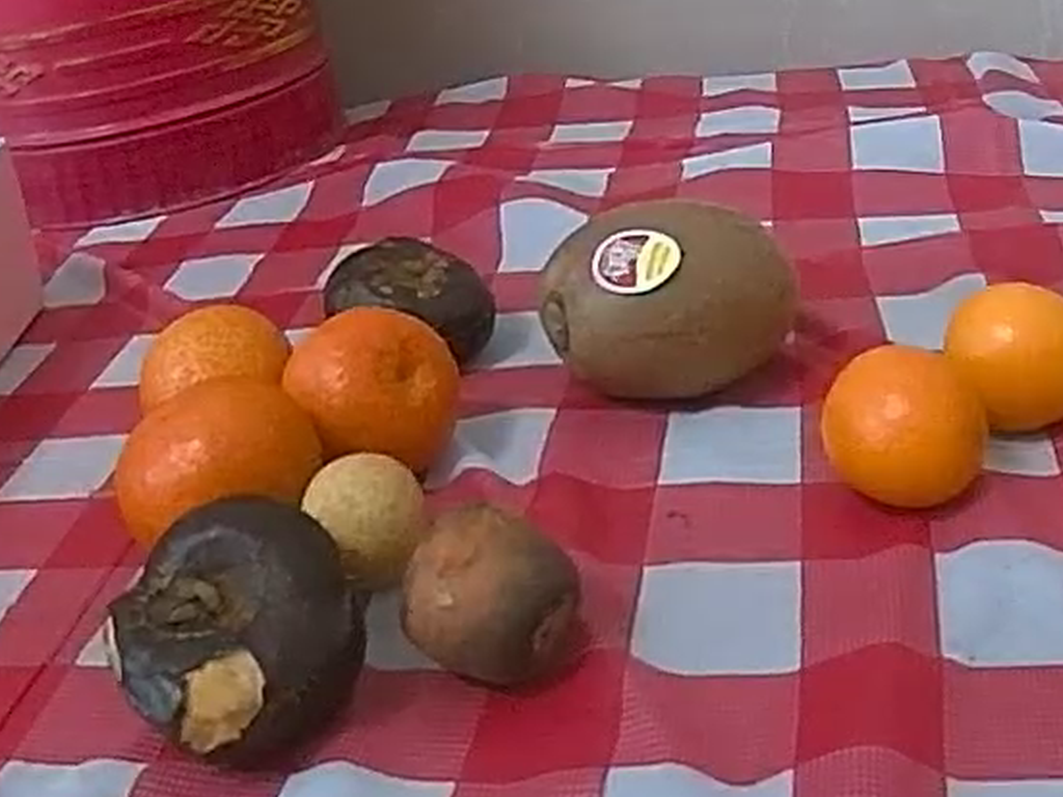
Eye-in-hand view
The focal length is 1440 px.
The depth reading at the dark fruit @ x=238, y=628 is 23 cm.
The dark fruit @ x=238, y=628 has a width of 4 cm.
